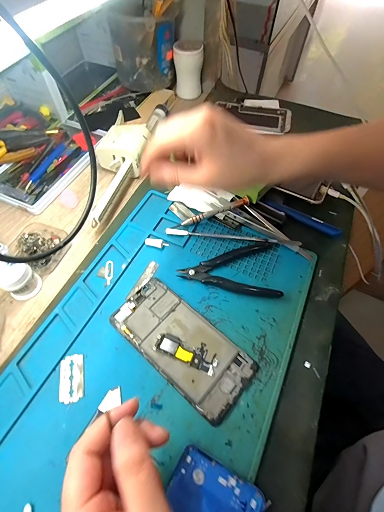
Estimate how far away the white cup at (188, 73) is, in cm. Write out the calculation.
Opposite edges: (188, 39), (188, 100)
Actual size parallel to the image plane ≈ 11.6 cm
Apparent size = 100 − 39 = 61 px
Focal length ≈ 270 px
Depth = focal length × actual size ÷ apparent size = 270 × 11.6 ÷ 61 = 51.3 cm
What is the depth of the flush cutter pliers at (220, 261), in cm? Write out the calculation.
Opposite edges: (178, 270), (268, 249)
Actual size parallel to the image plane ≈ 11.2 cm
Apparent size = √((268 − 178)² + (270 − 249)²) = 92 px
Depth = focal length × actual size ÷ apparent size = 270 × 11.2 ÷ 92 = 32.9 cm
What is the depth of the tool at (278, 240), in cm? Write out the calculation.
Opposite edges: (165, 230), (300, 243)
Actual size parallel to the image plane ≈ 17.6 cm
Apparent size = √((300 − 165)² + (243 − 230)²) = 136 px
Depth = focal length × actual size ÷ apparent size = 270 × 17.6 ÷ 136 = 34.9 cm
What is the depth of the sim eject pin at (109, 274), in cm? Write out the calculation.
Opposite edges: (109, 260), (108, 285)
Actual size parallel to the image plane ≈ 3.0 cm
Apparent size = √((109 − 108)² + (285 − 260)²) = 25 px
Depth = focal length × actual size ÷ apparent size = 270 × 3.0 ÷ 25 = 32.4 cm
